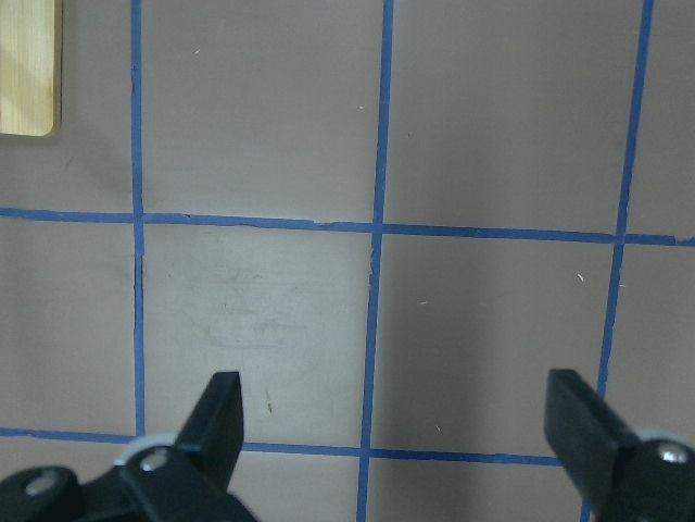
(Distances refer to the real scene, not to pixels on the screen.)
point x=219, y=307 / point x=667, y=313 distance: 45 cm
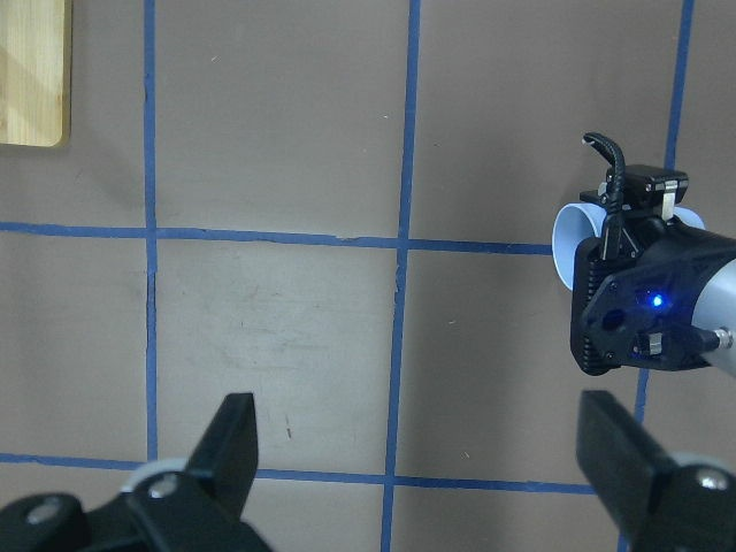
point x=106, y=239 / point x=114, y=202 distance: 4 cm
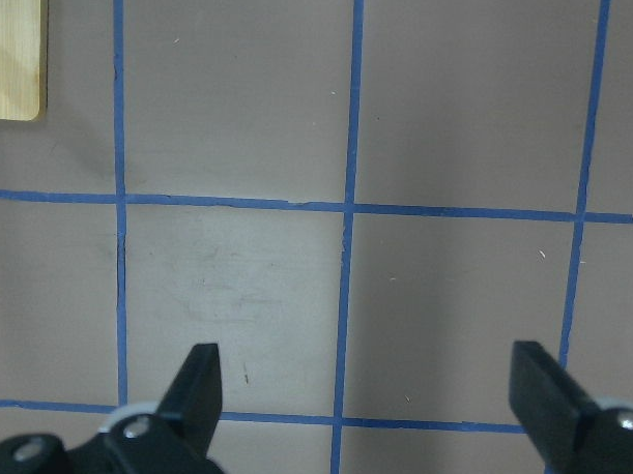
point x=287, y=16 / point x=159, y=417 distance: 46 cm
